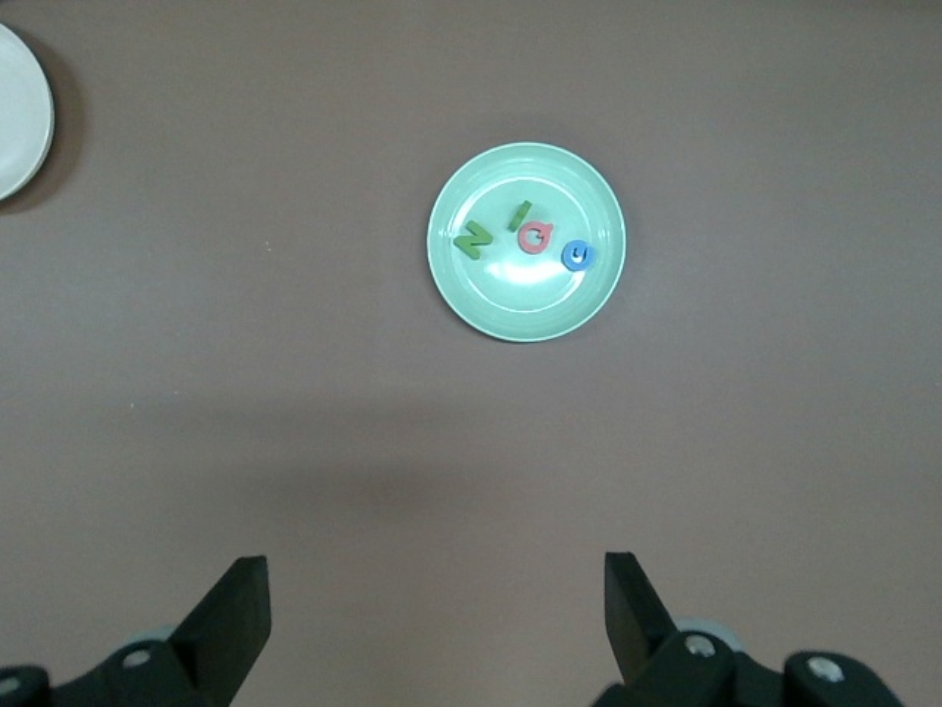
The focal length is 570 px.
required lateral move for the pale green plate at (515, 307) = right
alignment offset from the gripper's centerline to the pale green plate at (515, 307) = right: 5.7 centimetres; up: 6.0 centimetres
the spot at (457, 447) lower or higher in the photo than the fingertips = higher
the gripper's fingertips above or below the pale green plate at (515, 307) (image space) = below
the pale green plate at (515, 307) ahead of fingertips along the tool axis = 43.3 centimetres
